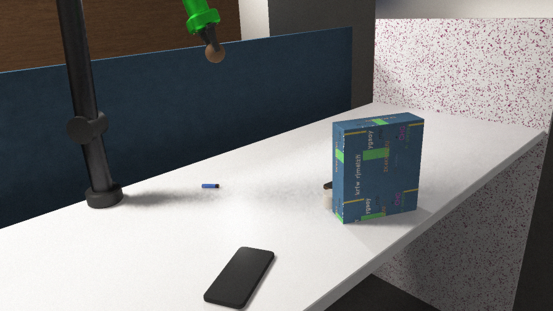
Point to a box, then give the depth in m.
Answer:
(376, 166), 0.770 m

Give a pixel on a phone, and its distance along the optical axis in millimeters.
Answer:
(239, 277), 648 millimeters

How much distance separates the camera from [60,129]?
3.338 ft

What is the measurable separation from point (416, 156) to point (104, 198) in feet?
2.265

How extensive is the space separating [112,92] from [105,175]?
28.4 cm

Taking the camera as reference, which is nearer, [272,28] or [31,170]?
[31,170]

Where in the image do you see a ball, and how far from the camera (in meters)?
(213, 55), 0.777 meters

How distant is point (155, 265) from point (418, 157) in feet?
1.778

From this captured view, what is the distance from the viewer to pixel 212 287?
62.9 centimetres

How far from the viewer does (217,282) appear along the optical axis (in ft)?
2.097

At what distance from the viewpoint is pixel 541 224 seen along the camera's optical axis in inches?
91.92

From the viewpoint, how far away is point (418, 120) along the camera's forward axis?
75.9 centimetres

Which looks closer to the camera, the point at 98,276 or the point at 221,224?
the point at 98,276

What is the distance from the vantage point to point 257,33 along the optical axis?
69.14 inches

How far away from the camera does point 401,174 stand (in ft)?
2.602

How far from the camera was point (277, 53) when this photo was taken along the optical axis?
1449 millimetres

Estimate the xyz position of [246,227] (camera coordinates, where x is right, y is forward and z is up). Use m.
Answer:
(-0.061, 0.807, -0.147)

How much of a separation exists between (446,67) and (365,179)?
867 millimetres

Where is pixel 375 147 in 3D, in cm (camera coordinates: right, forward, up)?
(18.9, 75.5, 1.6)

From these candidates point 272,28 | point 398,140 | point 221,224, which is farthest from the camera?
point 272,28
